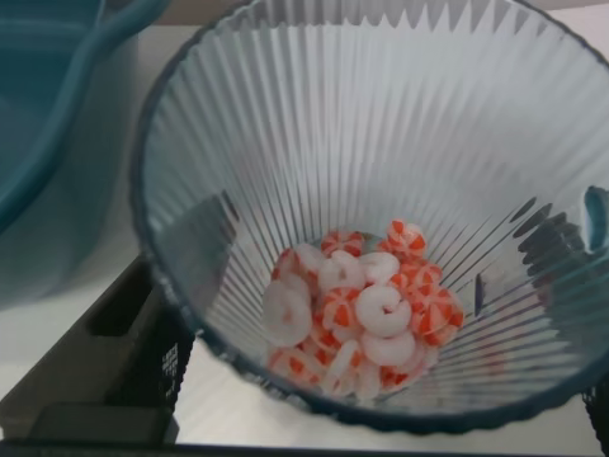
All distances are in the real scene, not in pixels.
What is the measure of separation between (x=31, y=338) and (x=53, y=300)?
1.5cm

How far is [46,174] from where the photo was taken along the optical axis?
0.320ft

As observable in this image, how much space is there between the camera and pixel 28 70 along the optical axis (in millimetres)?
218

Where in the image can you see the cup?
(405, 152)

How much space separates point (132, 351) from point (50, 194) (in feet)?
0.163

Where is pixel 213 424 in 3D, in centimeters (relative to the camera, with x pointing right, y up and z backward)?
(-3.2, -6.9, -14.8)

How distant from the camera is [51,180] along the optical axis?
0.328 feet

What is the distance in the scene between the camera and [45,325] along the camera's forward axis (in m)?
0.162

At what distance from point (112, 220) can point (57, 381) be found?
119 mm

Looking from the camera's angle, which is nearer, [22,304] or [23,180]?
[23,180]

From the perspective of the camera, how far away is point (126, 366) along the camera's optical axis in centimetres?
7.4

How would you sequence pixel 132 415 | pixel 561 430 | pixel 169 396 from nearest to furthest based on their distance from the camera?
pixel 132 415 → pixel 169 396 → pixel 561 430

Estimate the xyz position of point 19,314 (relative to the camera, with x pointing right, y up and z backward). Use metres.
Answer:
(-0.108, -0.033, -0.164)

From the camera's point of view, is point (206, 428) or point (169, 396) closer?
point (169, 396)

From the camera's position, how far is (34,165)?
0.096m

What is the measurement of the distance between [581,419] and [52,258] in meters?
0.194

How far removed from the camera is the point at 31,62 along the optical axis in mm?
220

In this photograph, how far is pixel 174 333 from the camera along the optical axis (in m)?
0.091

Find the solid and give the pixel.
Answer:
(360, 311)
